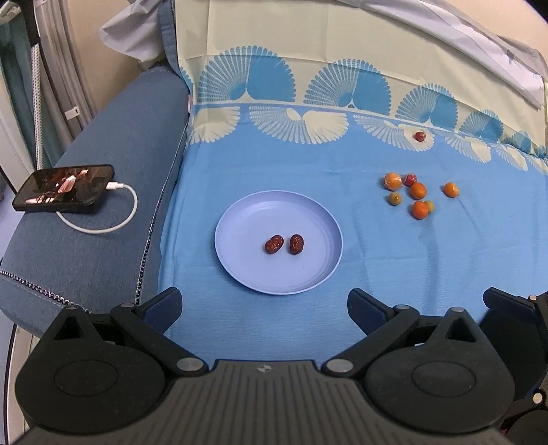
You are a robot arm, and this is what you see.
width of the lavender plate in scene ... 19.9 cm.
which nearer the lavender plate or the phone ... The phone.
